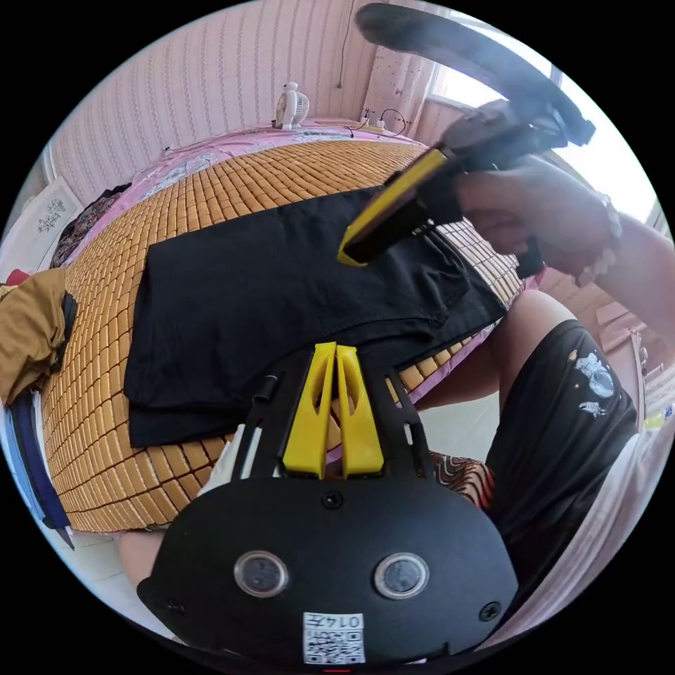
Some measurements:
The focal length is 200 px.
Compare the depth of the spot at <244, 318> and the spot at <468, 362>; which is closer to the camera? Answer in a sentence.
Out of the spot at <244, 318> and the spot at <468, 362>, closest to the camera is the spot at <244, 318>.
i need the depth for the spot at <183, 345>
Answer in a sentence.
The camera is separated from the spot at <183, 345> by 16.0 centimetres.
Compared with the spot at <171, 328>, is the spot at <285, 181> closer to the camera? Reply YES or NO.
NO.
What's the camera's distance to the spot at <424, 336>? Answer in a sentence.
In camera coordinates, the spot at <424, 336> has a depth of 19.2 centimetres.
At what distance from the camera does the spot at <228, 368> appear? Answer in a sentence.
The spot at <228, 368> appears at a camera distance of 15.7 centimetres.
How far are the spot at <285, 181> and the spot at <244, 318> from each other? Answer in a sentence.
Taking depth into account, the spot at <285, 181> and the spot at <244, 318> are 35.7 centimetres apart.
